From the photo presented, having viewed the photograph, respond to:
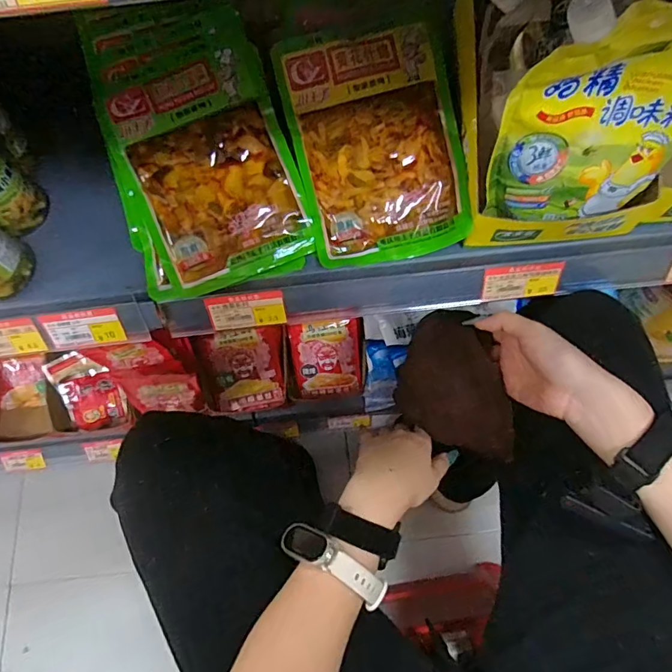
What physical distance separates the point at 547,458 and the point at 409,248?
0.220m

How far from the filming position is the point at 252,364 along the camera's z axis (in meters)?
0.702

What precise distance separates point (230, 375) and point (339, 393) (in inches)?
6.74

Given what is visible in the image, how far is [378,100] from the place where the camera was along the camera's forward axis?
392 mm

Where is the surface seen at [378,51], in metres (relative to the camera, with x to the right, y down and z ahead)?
(0.035, -0.237, 0.387)

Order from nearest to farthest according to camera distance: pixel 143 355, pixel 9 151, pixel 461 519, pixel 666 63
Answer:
pixel 666 63 < pixel 9 151 < pixel 143 355 < pixel 461 519

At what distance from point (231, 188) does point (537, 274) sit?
277 mm

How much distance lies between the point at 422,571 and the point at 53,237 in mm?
688

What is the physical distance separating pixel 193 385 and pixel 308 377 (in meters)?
0.169

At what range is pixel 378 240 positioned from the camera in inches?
16.03

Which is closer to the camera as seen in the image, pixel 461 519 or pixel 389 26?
pixel 389 26

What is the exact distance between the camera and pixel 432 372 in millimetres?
457

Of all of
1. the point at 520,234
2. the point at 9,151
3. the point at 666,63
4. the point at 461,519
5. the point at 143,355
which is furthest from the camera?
the point at 461,519

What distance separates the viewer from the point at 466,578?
73.4 centimetres

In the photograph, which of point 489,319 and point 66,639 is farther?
point 66,639

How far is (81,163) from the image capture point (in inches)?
19.55

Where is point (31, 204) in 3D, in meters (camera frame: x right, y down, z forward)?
(-0.278, -0.120, 0.423)

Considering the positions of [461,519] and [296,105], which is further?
[461,519]

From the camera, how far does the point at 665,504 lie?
32.1 centimetres

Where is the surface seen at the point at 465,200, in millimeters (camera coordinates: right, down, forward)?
(107, -112, 382)

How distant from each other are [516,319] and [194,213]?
282 mm

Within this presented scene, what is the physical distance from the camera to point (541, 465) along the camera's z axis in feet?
1.348

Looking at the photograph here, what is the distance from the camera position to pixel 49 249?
47.1cm
